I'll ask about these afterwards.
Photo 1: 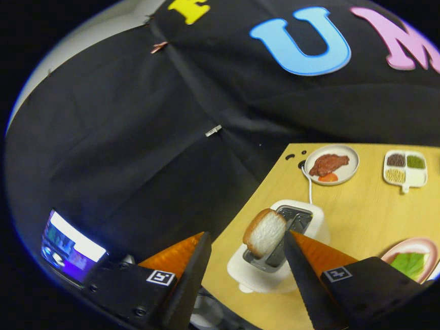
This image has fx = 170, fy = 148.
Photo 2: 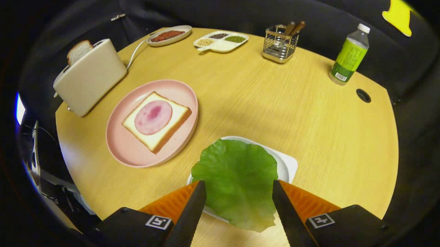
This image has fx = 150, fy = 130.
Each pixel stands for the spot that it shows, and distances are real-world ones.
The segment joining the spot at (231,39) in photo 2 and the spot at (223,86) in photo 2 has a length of 266 mm.
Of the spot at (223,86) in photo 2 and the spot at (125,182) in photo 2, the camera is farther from the spot at (223,86) in photo 2.
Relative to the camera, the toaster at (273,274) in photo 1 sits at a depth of 197 mm.
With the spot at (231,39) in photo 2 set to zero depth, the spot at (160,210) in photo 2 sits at -357 mm.
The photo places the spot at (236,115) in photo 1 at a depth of 888 mm.
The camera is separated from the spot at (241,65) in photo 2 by 369 mm.
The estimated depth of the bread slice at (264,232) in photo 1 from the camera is 244 mm.
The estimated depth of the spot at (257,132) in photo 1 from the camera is 895 mm.
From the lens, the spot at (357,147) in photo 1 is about 478 mm away.
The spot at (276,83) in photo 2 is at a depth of 316 mm.
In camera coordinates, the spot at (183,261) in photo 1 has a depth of 93 mm.
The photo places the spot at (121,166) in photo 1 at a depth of 690 mm.
